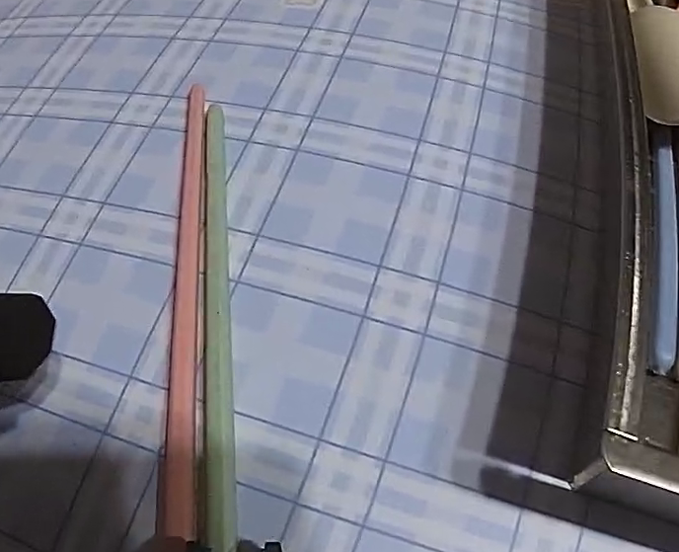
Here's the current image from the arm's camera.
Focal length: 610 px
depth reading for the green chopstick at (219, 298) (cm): 15.6
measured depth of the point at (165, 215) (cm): 17.5
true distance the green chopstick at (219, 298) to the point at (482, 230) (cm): 7.6
